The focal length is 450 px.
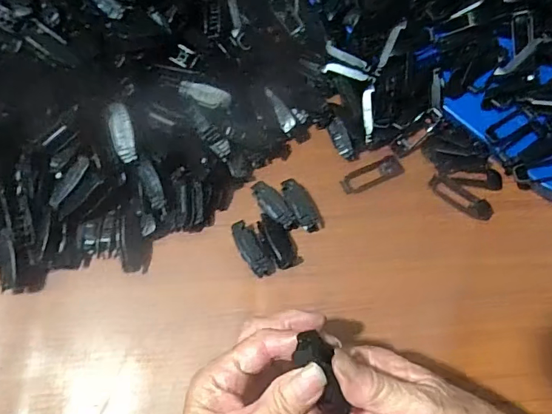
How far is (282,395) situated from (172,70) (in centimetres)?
30.1

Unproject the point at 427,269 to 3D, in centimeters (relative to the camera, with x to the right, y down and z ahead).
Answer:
(13.1, 5.4, 38.7)

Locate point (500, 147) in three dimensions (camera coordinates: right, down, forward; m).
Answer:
(0.205, -0.054, 0.408)

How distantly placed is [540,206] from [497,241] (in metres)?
0.06

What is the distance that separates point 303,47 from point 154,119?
17.3cm

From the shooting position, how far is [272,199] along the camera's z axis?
1.281 ft

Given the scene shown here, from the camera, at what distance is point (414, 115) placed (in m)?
0.42

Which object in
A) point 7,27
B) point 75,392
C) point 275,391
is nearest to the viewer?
point 275,391

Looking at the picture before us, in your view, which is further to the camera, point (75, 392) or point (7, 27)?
point (7, 27)

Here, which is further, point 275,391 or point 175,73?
point 175,73

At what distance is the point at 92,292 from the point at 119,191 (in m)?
0.09

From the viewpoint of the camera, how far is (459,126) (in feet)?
1.39

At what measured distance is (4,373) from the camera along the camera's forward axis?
1.151 ft

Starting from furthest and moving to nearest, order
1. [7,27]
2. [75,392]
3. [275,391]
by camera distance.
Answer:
[7,27] → [75,392] → [275,391]

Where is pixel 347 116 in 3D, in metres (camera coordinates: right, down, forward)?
(0.068, -0.085, 0.420)

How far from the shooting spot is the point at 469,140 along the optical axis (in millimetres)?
421

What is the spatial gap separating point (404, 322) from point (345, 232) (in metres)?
0.09

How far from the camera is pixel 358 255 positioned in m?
0.39

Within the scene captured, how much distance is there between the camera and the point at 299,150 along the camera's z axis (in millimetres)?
428

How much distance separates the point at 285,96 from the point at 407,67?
11.8 centimetres

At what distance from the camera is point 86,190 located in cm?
37.1

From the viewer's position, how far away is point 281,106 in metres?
0.41
